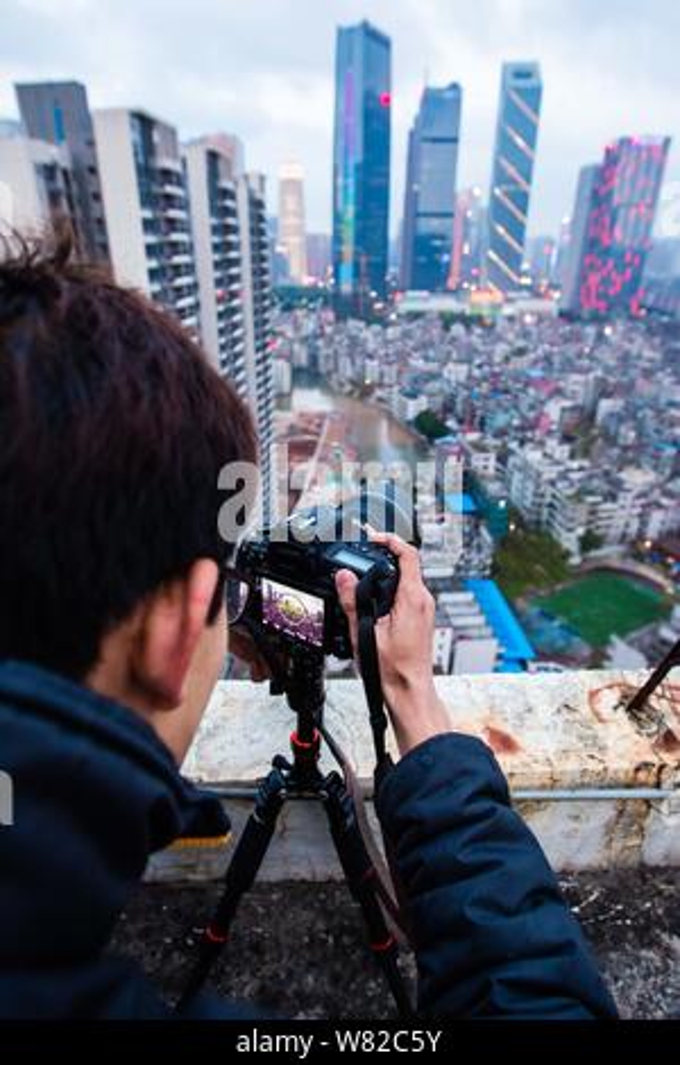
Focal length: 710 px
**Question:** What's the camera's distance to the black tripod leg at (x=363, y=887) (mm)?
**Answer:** 1162

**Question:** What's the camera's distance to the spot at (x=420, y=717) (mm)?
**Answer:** 944

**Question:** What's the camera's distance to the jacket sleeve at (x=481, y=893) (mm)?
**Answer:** 758

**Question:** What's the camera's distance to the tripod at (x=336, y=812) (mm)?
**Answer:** 1166

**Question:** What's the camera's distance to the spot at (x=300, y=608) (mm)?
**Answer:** 1106

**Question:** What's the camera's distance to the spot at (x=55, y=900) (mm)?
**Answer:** 557

